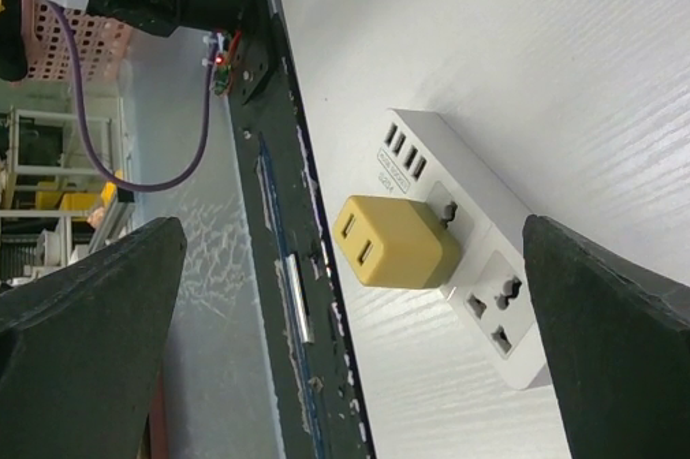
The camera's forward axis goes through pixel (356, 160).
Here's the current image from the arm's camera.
> Using the camera's axis convention (x right, y down, z forward), give the vector in centimeters that goes from the gripper's fingertips to the socket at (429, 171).
(3.8, -1.1, 14.5)
> What move, in centimeters along the camera axes (x right, y down, z forward), would bring the gripper's fingertips exactly to the yellow plug?
(1.9, 1.9, 10.3)
